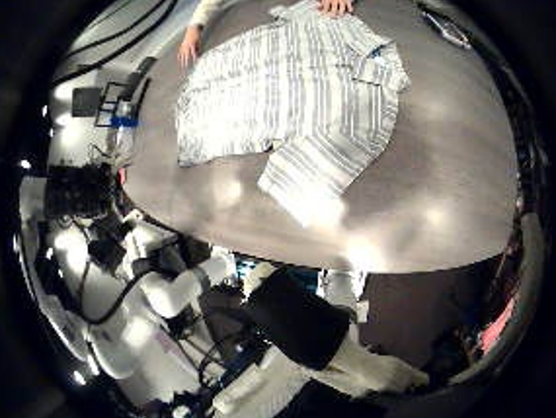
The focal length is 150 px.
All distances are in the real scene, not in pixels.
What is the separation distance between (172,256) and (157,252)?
11.49 inches

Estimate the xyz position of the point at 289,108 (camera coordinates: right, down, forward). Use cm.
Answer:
(2.5, -22.6, 29.2)

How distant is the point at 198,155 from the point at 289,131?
1.005 ft

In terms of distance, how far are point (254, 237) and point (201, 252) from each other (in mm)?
1633

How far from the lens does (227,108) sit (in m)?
0.35

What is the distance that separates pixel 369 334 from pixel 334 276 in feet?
4.81

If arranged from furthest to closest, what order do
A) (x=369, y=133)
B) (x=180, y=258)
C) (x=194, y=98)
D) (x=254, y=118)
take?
(x=180, y=258), (x=194, y=98), (x=254, y=118), (x=369, y=133)

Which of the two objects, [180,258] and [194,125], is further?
[180,258]

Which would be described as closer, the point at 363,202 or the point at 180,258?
the point at 363,202

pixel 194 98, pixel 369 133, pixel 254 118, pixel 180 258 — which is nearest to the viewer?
pixel 369 133

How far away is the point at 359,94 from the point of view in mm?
235

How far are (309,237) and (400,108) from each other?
1.168 ft

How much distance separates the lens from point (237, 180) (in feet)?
1.27

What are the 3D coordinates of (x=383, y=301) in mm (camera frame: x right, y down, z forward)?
(909, 802, 955)

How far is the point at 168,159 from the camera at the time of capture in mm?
515

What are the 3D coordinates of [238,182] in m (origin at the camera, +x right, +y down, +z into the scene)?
(-0.105, -0.071, 0.387)

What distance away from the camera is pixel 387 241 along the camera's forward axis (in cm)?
26.4

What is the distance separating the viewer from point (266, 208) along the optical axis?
36.5 centimetres

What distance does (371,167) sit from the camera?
25.9 centimetres

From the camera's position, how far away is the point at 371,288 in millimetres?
989

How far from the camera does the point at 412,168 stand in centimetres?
22.3

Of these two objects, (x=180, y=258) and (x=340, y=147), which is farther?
(x=180, y=258)

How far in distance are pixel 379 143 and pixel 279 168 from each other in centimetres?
21.7
